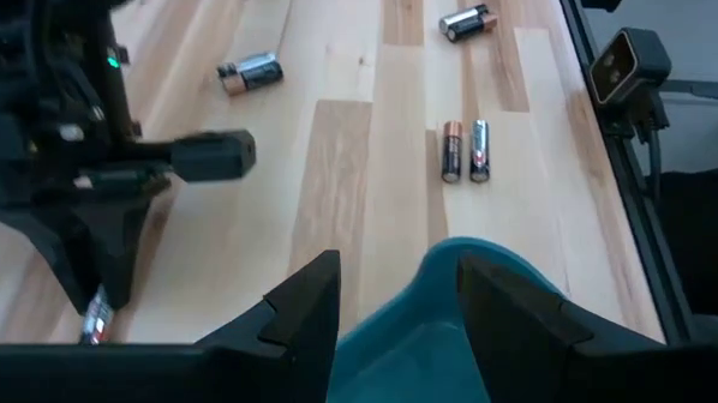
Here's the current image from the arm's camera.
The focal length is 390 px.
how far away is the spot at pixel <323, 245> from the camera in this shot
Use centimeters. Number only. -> 25.8
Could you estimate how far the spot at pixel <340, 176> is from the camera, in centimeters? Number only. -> 28.5
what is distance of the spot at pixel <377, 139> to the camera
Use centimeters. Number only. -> 30.3
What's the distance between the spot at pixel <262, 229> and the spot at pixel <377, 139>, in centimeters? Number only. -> 11.1
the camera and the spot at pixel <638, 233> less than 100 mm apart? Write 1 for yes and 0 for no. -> 0
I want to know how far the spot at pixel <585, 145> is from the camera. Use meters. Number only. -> 0.305
